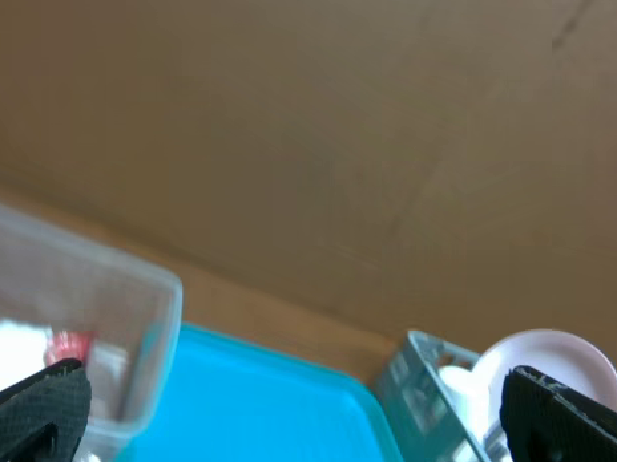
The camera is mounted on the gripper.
### Estimate the real-world distance between point (164, 108) and point (503, 203). Round it. Tell me briefly.
approx 54cm

### How far does the brown cardboard wall @ (337, 124) lie from the point of view of this shot? Round it. Tell me briefly.
It's about 61cm away.

### Give the depth of point (415, 287) relative to the camera. Round it. Tell me briefly.
Point (415, 287) sits about 75cm away.

